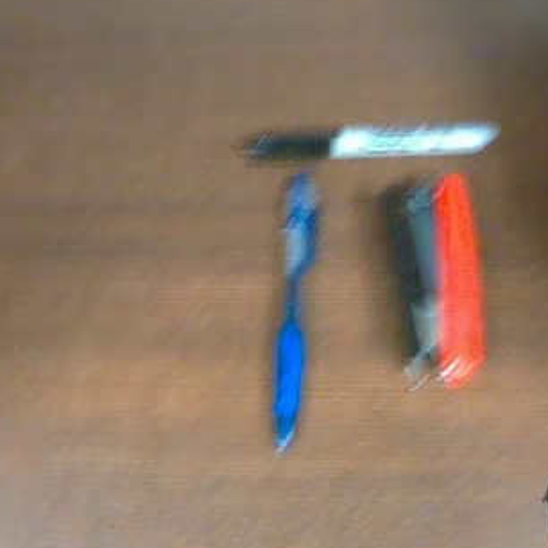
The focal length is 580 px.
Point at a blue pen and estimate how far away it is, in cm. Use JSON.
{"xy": [301, 222], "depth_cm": 30.6}
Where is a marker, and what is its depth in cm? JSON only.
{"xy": [357, 142], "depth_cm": 32.3}
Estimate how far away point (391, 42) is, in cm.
36.1
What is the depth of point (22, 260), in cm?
31.4
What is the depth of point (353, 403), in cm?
27.7
